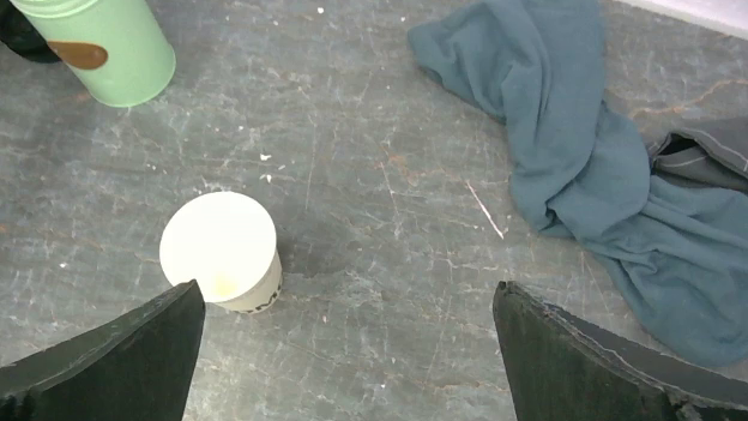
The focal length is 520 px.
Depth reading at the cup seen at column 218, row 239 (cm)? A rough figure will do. 40
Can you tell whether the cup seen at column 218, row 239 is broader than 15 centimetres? Nope.
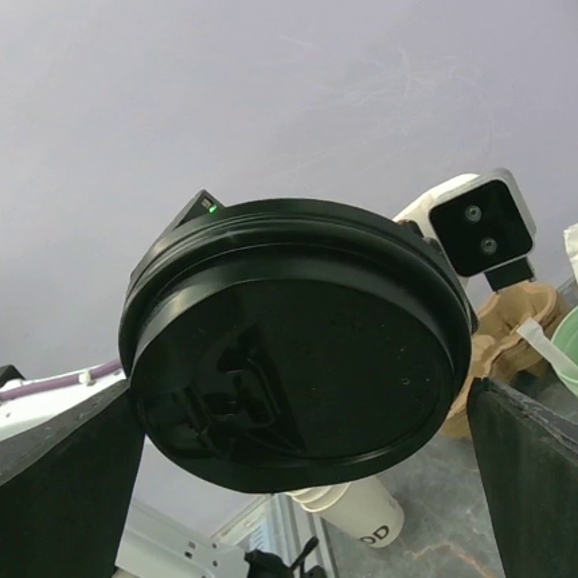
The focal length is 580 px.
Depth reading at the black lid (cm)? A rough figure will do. 12
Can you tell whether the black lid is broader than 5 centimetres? Yep.
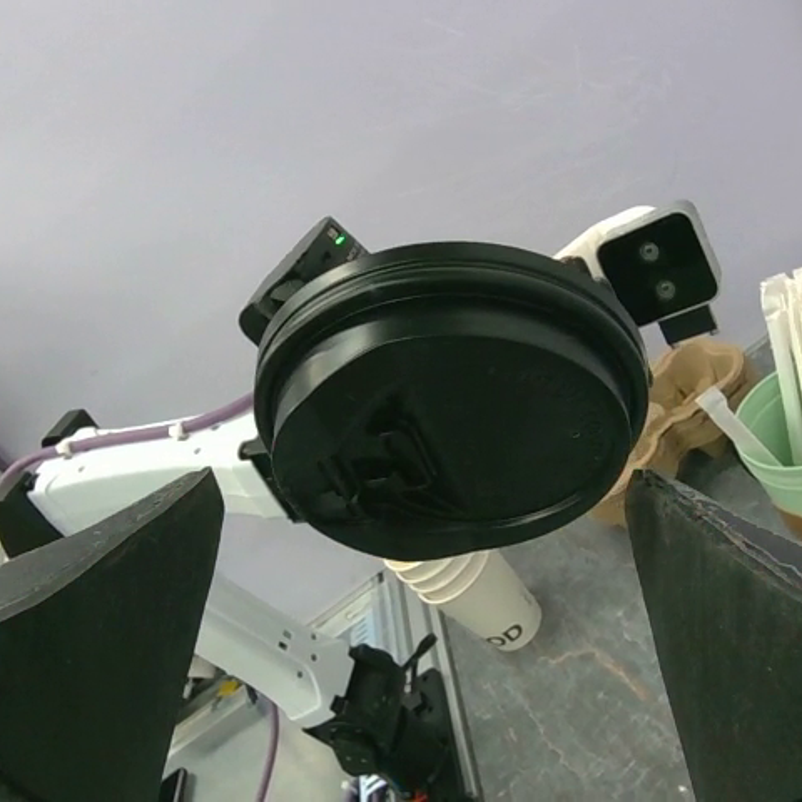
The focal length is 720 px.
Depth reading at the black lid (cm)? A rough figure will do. 14
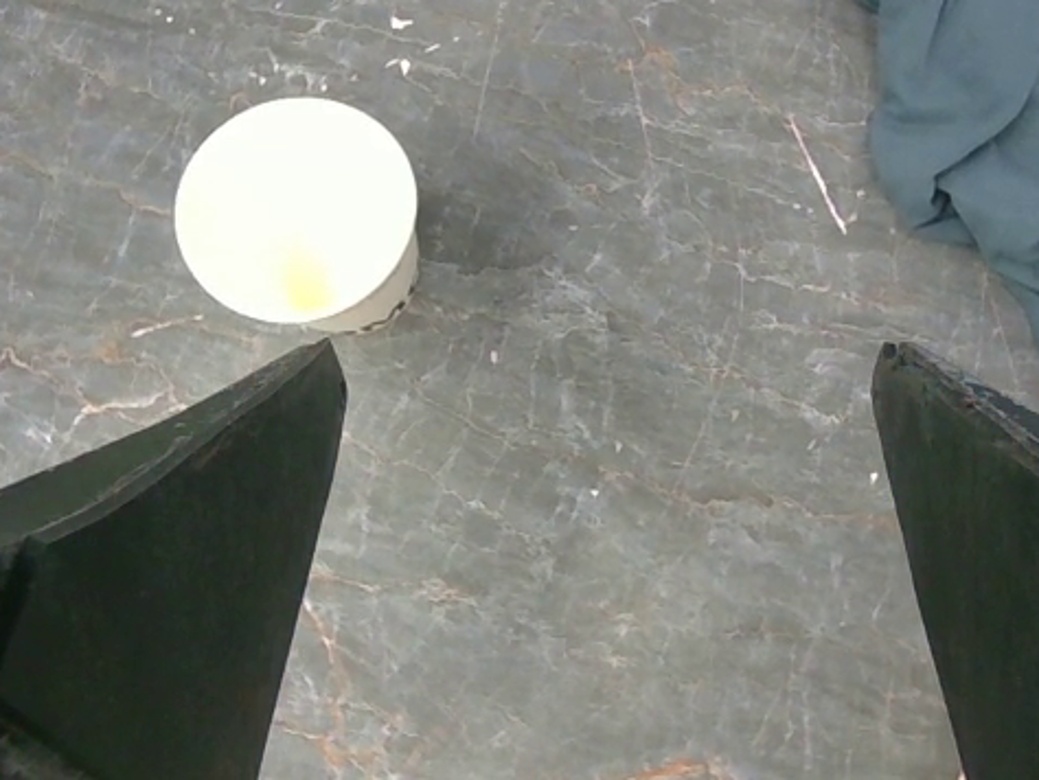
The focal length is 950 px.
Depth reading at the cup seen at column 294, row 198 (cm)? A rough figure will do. 36
